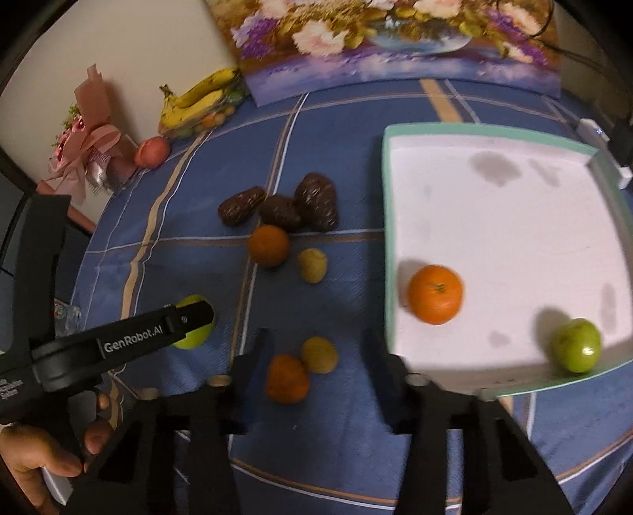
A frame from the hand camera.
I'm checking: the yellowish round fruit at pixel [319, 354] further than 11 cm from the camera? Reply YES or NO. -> YES.
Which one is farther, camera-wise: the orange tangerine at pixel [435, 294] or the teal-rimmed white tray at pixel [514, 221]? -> The teal-rimmed white tray.
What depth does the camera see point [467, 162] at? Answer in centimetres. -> 18.6 cm.
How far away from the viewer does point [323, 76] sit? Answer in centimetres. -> 30.6 cm.
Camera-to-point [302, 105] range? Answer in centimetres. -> 31.7 cm.
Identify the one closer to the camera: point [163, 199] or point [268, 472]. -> Point [268, 472].
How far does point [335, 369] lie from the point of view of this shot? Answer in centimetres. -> 16.4 cm.
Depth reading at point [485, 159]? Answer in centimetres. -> 18.1 cm.
